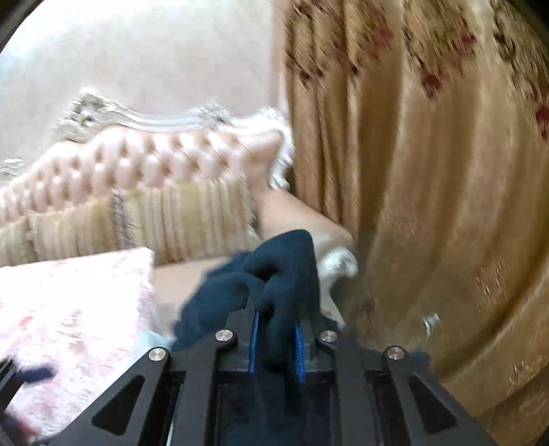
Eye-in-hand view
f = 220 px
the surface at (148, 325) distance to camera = 33.4 centimetres
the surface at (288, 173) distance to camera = 101.8 centimetres
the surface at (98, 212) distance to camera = 66.8 centimetres
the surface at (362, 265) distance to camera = 71.6 centimetres
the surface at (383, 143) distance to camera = 56.2 centimetres
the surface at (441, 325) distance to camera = 46.1 centimetres
